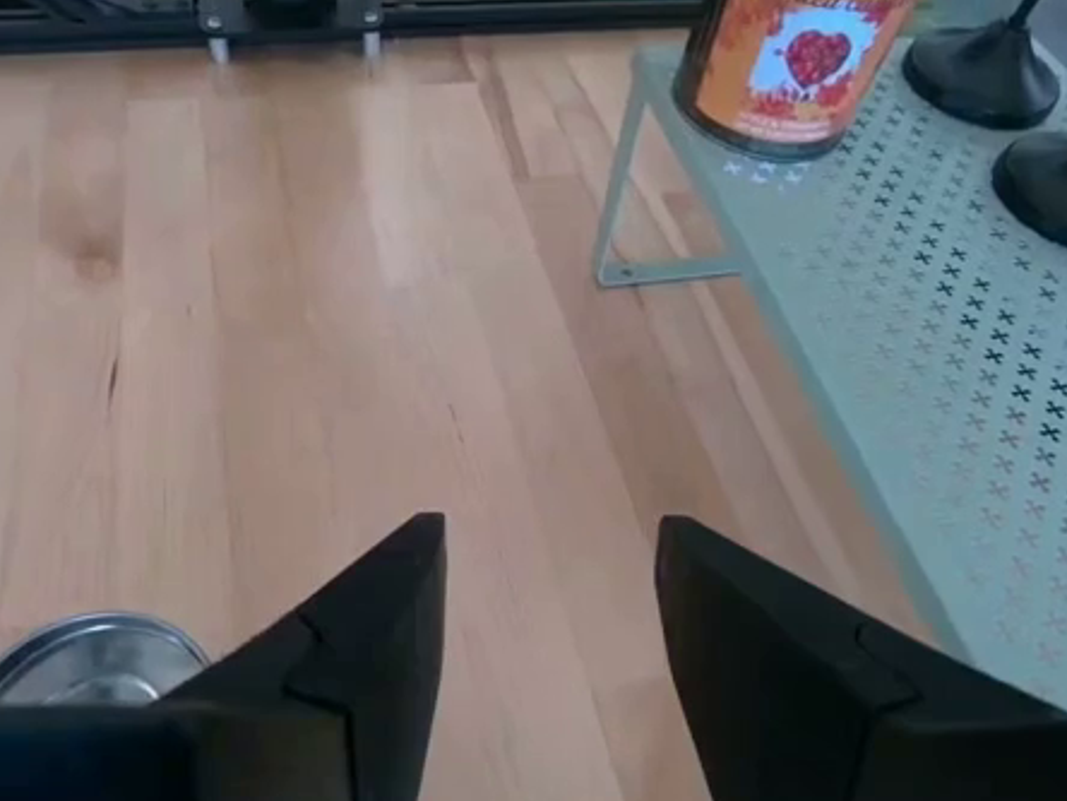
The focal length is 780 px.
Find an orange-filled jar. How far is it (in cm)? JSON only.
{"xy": [787, 44], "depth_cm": 28.2}
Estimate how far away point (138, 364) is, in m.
0.397
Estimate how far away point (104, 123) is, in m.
0.498
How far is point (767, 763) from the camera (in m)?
0.075
